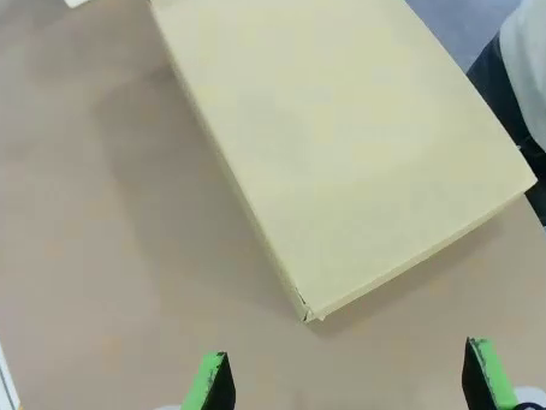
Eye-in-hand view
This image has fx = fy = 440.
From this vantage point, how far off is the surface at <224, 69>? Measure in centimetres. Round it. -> Looks like 34 centimetres.
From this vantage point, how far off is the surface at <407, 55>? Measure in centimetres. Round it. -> Looks like 33 centimetres.
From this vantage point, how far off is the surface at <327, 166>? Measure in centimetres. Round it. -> Looks like 30 centimetres.
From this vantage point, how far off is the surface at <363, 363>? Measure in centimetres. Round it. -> Looks like 36 centimetres.
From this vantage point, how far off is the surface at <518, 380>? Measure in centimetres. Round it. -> Looks like 34 centimetres.
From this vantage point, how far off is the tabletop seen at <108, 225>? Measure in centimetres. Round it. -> Looks like 43 centimetres.
